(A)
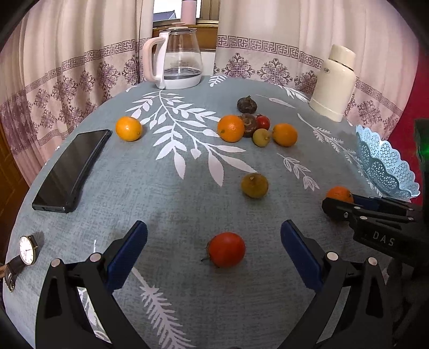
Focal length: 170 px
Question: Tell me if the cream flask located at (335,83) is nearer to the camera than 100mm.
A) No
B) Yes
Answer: A

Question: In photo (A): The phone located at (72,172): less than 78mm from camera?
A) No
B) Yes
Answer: A

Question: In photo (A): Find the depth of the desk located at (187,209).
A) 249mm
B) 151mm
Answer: B

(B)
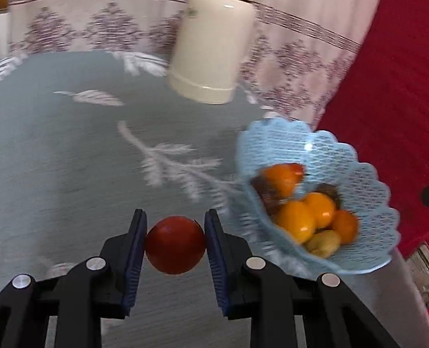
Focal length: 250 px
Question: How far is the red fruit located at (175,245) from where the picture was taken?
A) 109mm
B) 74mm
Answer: A

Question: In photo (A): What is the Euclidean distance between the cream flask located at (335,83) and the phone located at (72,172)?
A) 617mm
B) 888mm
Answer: A

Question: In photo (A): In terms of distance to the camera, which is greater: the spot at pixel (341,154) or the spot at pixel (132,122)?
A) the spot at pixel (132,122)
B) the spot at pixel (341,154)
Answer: B

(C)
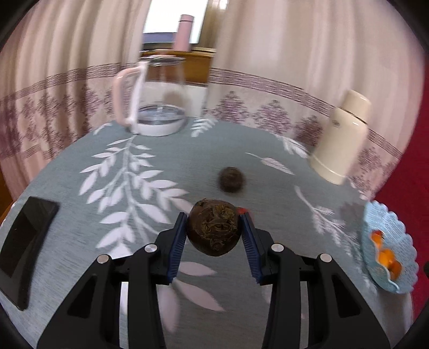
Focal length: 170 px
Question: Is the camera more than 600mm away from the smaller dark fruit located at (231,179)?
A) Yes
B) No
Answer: B

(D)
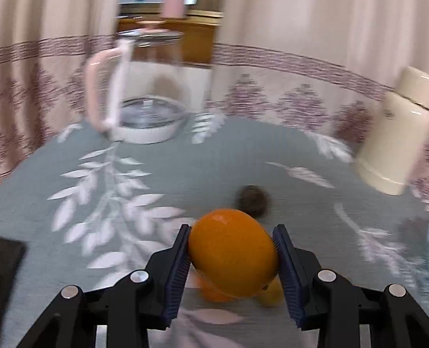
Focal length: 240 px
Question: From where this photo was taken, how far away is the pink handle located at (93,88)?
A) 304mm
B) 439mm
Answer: A

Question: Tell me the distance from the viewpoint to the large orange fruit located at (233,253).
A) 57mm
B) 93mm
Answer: B

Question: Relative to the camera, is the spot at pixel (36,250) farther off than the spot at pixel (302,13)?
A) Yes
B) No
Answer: B

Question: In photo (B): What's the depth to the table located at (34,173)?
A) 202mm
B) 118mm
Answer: A

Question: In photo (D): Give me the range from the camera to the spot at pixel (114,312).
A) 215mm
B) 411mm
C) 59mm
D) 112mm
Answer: C

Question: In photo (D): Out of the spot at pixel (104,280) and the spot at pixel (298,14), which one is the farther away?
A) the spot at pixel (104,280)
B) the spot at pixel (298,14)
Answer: B

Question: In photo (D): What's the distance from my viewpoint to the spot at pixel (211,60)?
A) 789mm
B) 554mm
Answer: B

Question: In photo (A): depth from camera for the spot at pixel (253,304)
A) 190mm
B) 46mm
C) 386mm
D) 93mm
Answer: D

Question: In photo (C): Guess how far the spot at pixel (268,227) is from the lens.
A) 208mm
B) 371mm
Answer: A

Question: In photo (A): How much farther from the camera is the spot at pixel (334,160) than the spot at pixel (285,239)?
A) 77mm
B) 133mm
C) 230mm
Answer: B

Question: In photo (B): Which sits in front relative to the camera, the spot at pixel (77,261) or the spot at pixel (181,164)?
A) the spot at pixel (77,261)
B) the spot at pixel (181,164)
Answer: A

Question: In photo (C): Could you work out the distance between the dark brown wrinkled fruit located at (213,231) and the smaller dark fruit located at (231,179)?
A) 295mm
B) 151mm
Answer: B

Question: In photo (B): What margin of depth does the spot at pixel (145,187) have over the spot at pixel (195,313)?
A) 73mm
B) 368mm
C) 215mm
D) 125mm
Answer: A

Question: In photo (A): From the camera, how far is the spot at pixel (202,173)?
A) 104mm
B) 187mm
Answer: B

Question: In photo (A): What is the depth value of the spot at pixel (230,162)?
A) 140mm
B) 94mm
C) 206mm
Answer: C

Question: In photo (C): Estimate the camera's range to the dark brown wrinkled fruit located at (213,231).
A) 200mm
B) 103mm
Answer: B

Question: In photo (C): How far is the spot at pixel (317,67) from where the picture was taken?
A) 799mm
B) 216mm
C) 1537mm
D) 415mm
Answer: D

